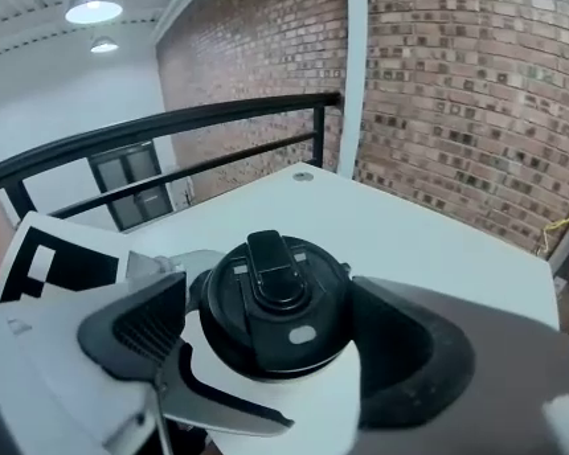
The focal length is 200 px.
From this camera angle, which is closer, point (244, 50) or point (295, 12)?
point (295, 12)

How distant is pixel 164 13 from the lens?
4.912 ft

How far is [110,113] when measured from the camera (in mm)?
2411

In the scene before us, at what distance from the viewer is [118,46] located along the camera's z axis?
1.86 m

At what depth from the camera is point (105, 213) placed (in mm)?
2536

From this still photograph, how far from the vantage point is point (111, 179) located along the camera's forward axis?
2464mm

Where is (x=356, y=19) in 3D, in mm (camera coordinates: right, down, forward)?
(362, -920, 575)

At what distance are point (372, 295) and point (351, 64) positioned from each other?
3.512 feet

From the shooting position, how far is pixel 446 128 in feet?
2.36

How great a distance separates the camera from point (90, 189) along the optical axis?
2.35 metres

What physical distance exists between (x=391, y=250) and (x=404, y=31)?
102.1 cm

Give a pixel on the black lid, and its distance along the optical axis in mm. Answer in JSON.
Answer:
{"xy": [278, 304], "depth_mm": 106}

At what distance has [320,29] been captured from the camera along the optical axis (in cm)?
80.9

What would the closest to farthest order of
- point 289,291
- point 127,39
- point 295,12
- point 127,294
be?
point 127,294, point 289,291, point 295,12, point 127,39

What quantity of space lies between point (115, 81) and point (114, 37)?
2.862 feet

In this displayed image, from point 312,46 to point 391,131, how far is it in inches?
28.46

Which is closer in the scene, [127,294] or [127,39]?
[127,294]

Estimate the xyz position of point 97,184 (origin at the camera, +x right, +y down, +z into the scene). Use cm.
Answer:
(-293.7, -51.8, 233.1)
